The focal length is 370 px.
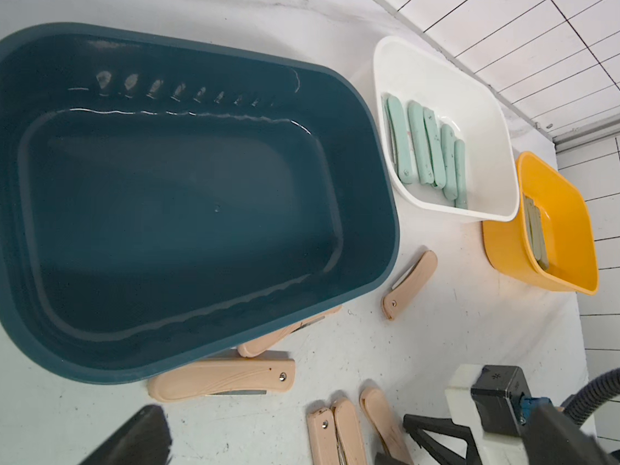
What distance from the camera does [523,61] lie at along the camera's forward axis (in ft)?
1.89

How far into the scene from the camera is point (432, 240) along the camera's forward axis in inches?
16.83

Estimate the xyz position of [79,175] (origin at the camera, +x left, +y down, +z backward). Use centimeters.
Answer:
(13.4, -3.2, -22.8)

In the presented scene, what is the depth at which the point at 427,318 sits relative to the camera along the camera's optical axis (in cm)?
39.9

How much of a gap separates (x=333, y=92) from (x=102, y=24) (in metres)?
0.17

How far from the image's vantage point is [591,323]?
703mm

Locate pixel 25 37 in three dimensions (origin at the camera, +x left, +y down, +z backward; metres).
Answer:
(0.126, -0.082, -0.171)

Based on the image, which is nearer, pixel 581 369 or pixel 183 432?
pixel 183 432

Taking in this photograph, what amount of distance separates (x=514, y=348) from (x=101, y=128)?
529 millimetres

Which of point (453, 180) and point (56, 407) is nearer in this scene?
point (56, 407)

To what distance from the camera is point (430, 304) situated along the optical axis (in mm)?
406

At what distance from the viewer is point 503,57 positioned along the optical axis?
57.0 centimetres

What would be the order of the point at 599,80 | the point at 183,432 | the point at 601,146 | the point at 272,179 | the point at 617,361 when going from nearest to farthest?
the point at 183,432 → the point at 272,179 → the point at 599,80 → the point at 617,361 → the point at 601,146

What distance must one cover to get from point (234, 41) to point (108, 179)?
0.15 meters

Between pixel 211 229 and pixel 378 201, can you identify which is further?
pixel 378 201

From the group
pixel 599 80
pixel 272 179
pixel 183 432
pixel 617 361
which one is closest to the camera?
pixel 183 432

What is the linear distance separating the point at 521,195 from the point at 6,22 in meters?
0.50

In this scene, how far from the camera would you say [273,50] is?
33.4 cm

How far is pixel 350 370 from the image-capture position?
32.7 cm

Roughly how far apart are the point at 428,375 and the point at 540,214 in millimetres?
378

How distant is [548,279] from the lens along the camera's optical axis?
1.517 ft

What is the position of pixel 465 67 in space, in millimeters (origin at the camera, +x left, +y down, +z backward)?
(-268, -263, -599)
